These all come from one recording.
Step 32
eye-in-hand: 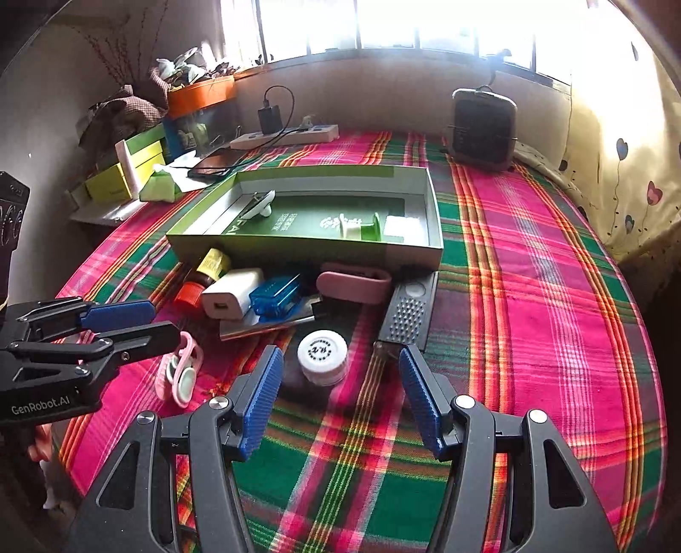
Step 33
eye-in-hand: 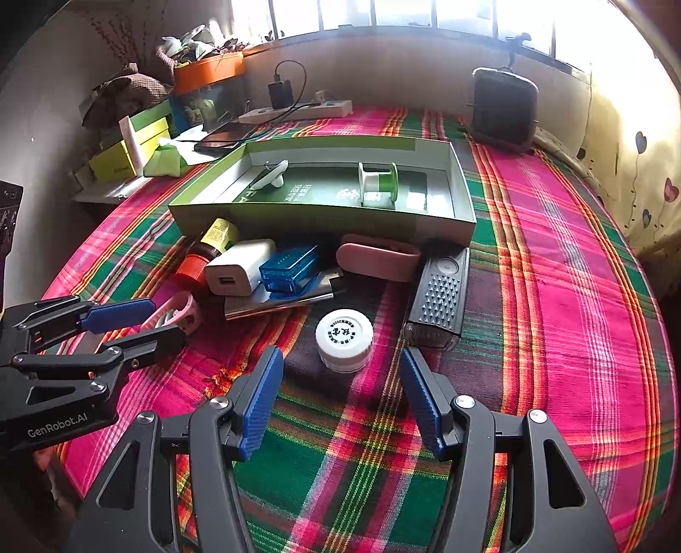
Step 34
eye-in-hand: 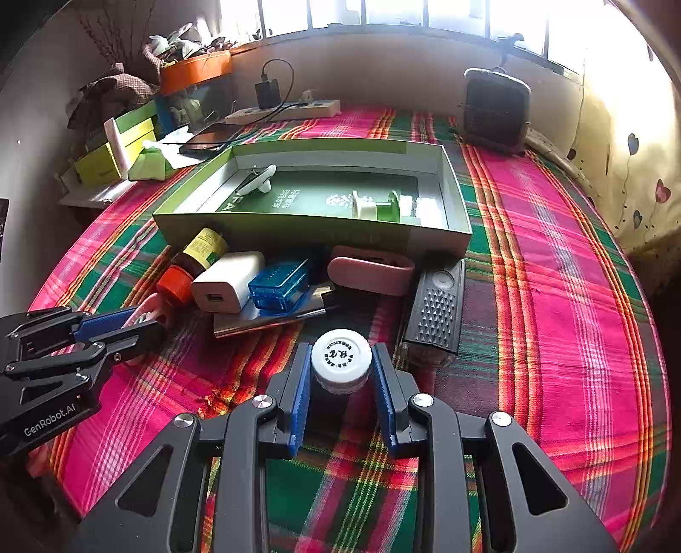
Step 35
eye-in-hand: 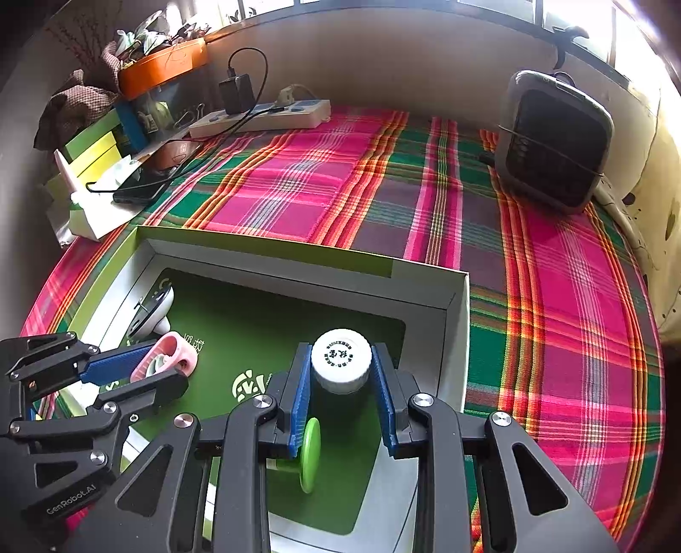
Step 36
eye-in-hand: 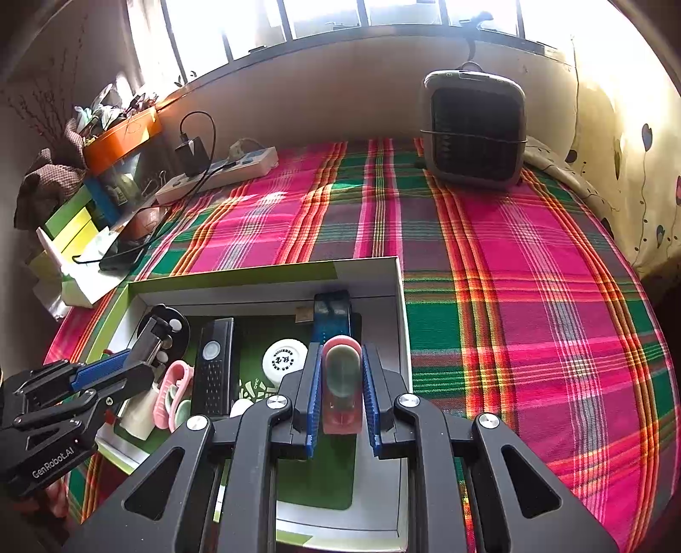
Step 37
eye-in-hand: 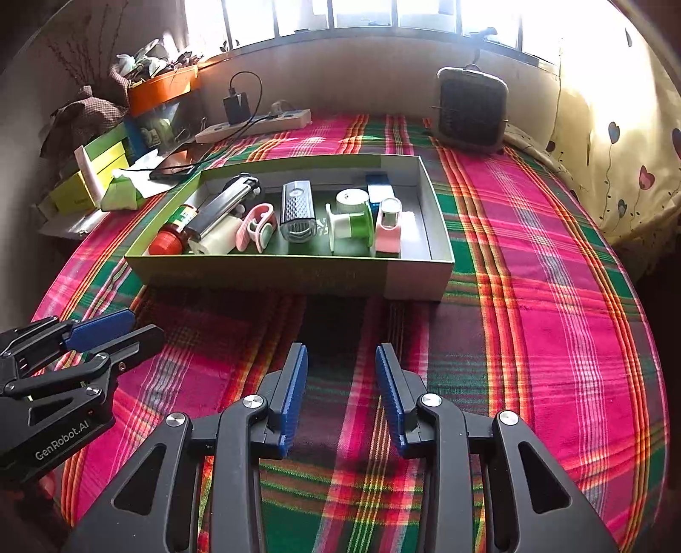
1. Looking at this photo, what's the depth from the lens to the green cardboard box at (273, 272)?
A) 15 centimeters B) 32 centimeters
A) 15 centimeters
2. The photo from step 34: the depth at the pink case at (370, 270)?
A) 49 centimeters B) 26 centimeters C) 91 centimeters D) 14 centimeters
D) 14 centimeters
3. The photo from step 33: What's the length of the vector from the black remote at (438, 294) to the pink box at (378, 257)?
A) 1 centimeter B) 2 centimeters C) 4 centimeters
C) 4 centimeters
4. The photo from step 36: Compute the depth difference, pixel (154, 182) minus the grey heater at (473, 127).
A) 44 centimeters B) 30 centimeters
B) 30 centimeters
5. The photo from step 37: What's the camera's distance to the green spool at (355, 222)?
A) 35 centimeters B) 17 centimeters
B) 17 centimeters
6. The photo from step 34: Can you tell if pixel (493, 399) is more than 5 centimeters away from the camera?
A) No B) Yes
B) Yes
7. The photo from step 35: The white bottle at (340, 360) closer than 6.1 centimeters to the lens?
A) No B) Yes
A) No
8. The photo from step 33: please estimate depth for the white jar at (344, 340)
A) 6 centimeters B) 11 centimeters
B) 11 centimeters
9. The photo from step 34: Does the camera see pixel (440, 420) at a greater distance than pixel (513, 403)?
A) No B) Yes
A) No
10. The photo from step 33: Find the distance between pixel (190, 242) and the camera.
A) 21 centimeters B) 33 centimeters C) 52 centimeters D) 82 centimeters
A) 21 centimeters
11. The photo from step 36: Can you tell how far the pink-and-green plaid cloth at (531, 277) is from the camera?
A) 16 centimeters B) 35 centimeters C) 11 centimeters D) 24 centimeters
A) 16 centimeters
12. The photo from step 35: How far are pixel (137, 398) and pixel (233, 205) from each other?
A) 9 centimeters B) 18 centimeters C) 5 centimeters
B) 18 centimeters
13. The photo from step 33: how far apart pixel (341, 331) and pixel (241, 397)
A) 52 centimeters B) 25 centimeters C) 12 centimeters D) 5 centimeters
D) 5 centimeters
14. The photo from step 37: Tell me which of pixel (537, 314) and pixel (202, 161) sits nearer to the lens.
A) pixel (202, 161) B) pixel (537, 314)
B) pixel (537, 314)
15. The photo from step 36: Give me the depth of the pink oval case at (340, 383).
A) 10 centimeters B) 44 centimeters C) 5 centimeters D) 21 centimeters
A) 10 centimeters
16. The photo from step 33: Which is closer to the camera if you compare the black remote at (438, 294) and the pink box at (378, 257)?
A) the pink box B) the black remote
B) the black remote
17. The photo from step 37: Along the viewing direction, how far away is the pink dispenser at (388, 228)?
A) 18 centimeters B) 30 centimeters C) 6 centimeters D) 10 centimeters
A) 18 centimeters
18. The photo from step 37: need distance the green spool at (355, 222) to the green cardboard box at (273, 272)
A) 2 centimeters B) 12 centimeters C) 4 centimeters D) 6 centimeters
D) 6 centimeters
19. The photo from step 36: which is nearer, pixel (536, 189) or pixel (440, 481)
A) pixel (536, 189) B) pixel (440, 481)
B) pixel (440, 481)
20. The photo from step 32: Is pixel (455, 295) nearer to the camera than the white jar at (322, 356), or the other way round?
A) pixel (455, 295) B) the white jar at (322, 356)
B) the white jar at (322, 356)
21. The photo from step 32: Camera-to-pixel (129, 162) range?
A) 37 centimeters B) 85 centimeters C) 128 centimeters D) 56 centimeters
A) 37 centimeters
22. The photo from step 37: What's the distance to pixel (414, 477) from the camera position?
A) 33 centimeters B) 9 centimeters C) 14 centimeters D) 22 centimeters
B) 9 centimeters
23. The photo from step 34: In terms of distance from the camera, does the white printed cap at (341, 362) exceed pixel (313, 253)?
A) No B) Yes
A) No
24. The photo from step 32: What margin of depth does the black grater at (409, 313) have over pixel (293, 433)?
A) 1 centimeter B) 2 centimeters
B) 2 centimeters
